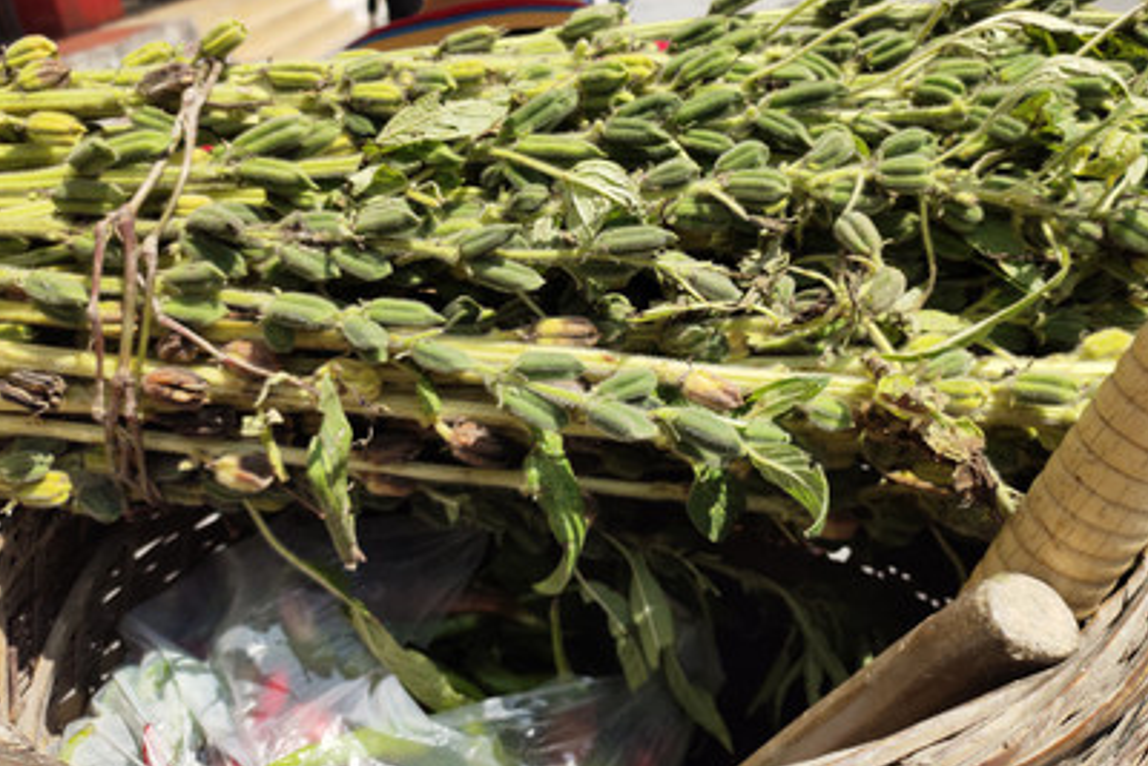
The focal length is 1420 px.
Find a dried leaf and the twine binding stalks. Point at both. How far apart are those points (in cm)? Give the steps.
Dried leaf: at (334, 471), depth ≈ 56.0 cm
Twine binding stalks: at (139, 279), depth ≈ 57.0 cm
Difference across the image ≈ 11.1 cm
Depth difference = 57.0 − 56.0 = 1.0 cm
Total distance = √(difference across the image² + depth difference²) = √(11.1² + 1.0²) = 11.1 cm
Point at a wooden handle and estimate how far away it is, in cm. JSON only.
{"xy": [934, 669], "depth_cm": 48.5}
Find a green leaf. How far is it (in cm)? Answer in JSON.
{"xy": [374, 632], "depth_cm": 64.9}
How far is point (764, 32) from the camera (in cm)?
71.4
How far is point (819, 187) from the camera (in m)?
0.600
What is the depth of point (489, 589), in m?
0.719
